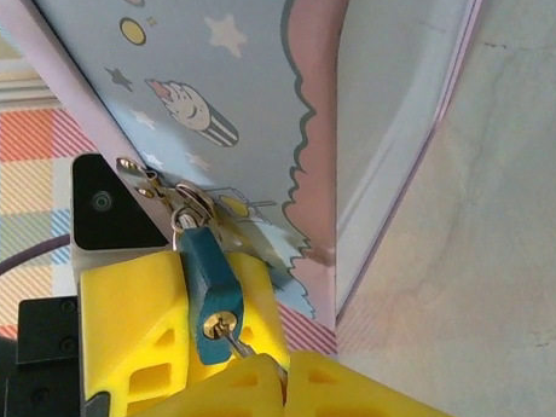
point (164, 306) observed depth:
11.5 centimetres
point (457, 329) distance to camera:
24.8 centimetres
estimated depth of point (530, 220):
17.3 centimetres
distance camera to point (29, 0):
8.1 centimetres
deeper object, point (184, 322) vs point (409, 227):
point (409, 227)
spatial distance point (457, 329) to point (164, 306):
18.4 centimetres
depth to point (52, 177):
77.4 centimetres
